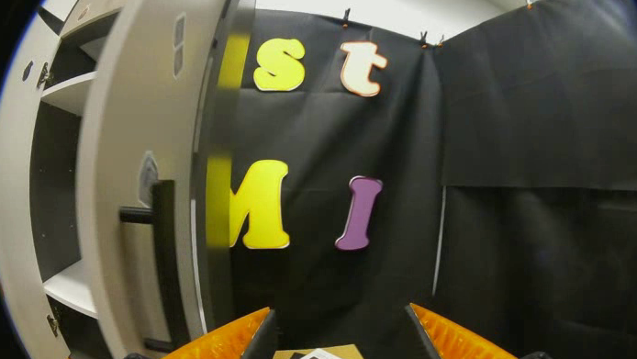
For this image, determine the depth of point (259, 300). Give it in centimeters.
85.3 centimeters
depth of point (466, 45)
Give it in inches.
35.0 inches
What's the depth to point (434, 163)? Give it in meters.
1.032 meters
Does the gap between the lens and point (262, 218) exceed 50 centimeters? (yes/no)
yes
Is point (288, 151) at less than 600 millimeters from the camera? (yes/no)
no
